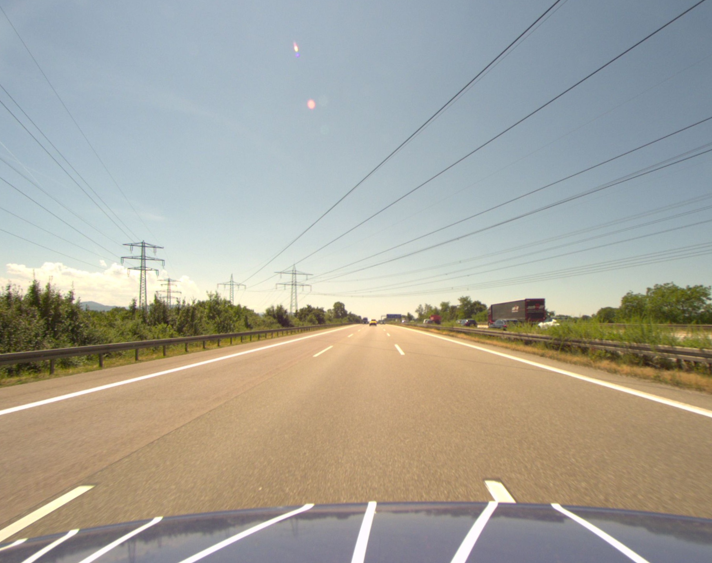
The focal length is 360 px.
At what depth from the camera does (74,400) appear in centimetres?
829

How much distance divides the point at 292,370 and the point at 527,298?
134ft

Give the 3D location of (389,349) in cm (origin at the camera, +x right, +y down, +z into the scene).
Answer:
(181, 357, 1812)

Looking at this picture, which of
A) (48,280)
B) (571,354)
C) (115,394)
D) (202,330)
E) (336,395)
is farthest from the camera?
(202,330)

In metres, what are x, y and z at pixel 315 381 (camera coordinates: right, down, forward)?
(-1.06, 2.75, 9.55)

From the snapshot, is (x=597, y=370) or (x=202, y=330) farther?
(x=202, y=330)

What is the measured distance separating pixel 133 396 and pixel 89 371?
240 inches

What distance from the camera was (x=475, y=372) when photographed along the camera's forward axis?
10.0 meters

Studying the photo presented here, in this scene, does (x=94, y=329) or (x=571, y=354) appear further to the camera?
(x=94, y=329)

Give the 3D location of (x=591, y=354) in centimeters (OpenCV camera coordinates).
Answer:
(788, 244, 1131)

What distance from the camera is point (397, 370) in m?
11.0

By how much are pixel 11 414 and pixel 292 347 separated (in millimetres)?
15117

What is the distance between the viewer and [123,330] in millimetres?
21609

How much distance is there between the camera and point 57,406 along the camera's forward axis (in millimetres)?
7710

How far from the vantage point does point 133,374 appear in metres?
12.0

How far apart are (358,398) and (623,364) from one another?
8355 millimetres

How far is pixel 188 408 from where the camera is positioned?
694 centimetres

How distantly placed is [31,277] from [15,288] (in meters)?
0.75

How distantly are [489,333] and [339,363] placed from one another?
13.6 metres

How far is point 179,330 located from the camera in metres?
25.5

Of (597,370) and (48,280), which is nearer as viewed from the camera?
(597,370)

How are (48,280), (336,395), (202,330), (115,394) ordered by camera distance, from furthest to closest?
(202,330) → (48,280) → (115,394) → (336,395)

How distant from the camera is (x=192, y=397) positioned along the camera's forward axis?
7.97m
